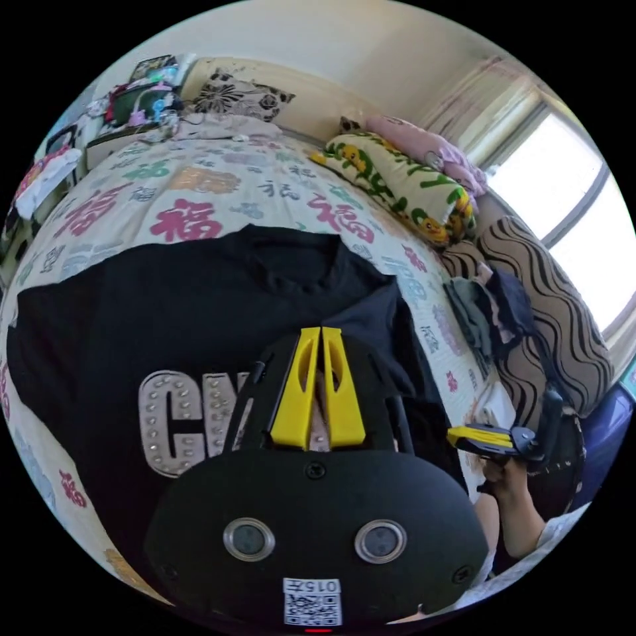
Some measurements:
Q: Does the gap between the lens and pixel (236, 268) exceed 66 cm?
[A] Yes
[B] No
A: [B]
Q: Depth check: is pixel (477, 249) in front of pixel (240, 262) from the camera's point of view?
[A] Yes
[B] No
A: [B]
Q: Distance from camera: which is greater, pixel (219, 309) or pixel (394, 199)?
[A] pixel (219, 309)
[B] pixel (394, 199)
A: [B]
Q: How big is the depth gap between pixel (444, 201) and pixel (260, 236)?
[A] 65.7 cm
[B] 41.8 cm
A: [B]
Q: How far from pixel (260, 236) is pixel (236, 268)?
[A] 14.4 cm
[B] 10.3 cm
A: [B]
